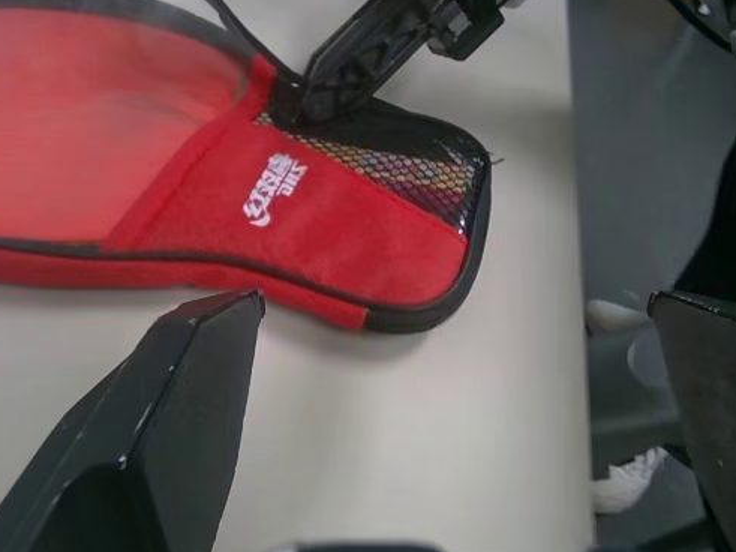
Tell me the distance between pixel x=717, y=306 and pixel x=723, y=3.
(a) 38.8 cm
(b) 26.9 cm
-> b
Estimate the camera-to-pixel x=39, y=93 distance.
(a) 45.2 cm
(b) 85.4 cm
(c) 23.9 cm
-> c
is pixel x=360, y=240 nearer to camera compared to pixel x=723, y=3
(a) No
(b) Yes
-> b
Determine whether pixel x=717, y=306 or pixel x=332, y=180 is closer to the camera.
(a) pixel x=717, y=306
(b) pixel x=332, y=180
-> a
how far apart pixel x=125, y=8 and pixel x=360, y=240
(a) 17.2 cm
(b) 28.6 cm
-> a
